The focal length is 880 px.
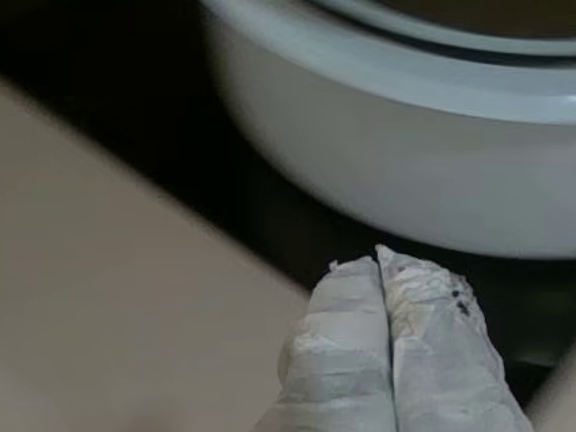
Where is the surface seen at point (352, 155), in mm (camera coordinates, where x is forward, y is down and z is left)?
(395, -26, -29)

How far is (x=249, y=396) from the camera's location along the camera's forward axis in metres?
0.392

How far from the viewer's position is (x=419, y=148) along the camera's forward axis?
36.4 cm

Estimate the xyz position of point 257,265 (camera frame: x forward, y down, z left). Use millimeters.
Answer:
(435, 25, 15)

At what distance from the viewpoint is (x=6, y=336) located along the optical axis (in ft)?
1.386

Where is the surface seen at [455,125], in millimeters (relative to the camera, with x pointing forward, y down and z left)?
(345, -34, -65)

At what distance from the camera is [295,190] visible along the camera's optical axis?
18.02 inches

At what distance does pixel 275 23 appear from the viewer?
0.349 meters

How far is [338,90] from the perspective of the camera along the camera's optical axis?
1.203ft

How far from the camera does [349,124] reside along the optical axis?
38.0cm

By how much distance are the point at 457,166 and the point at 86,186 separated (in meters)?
0.210

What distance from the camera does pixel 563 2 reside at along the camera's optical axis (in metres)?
0.491

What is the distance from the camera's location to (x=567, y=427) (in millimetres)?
368
